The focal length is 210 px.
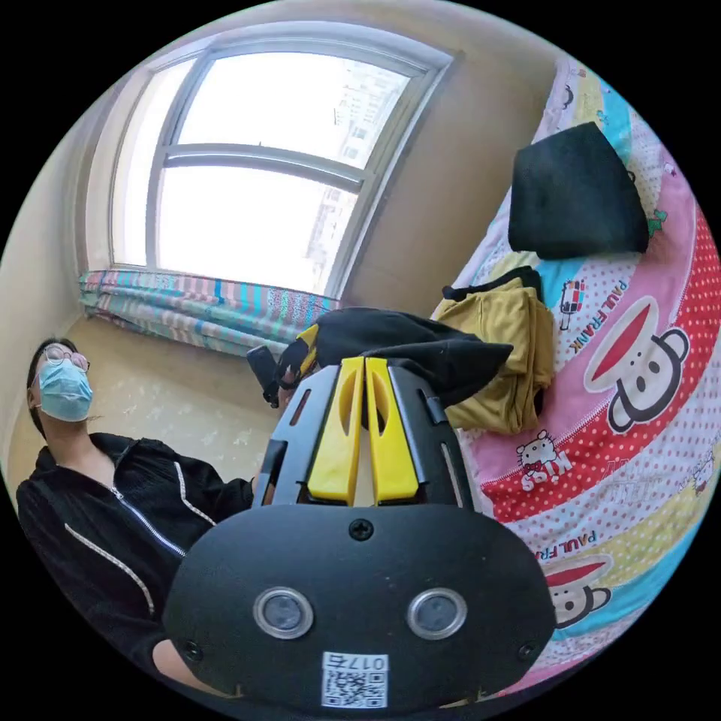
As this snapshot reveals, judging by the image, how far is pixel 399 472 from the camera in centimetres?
6.4

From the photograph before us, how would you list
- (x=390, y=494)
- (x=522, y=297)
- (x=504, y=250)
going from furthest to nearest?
(x=504, y=250)
(x=522, y=297)
(x=390, y=494)

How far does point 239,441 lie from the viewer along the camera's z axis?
0.976 meters

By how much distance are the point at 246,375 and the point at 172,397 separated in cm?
50.6

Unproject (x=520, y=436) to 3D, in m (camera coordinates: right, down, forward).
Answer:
(0.330, 0.142, 0.341)

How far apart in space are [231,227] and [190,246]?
0.352 metres

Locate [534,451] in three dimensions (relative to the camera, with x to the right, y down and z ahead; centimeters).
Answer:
(34.0, 16.2, 30.3)

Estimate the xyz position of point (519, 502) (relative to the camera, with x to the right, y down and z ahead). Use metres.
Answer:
(0.310, 0.262, 0.283)

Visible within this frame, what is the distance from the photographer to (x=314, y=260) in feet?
3.583

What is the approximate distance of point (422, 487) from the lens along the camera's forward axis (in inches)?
2.37

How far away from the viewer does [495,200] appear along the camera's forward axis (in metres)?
0.649

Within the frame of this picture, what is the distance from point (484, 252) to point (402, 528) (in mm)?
686

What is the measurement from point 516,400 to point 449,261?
2.780ft

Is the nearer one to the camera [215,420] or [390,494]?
[390,494]

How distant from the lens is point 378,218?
0.796 metres

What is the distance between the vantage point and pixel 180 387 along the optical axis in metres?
1.009

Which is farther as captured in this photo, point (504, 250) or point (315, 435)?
point (504, 250)

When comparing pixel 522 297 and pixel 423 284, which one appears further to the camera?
pixel 423 284

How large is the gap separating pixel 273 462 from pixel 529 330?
429mm

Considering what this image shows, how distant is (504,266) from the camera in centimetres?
42.3

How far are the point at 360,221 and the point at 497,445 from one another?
101.4 centimetres

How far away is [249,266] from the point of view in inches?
42.08

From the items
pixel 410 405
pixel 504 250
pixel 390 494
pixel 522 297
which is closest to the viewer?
pixel 390 494
